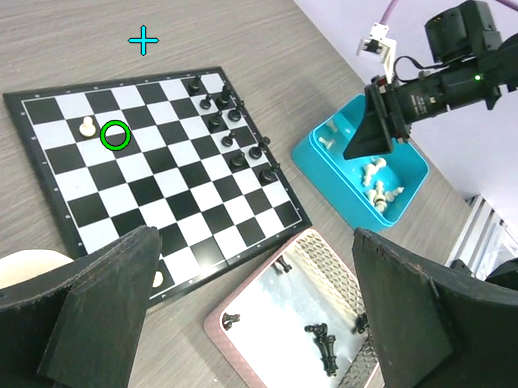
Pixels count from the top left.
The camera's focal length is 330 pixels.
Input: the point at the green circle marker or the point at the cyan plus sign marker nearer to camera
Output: point at the green circle marker
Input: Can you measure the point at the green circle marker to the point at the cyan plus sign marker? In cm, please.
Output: 18.4
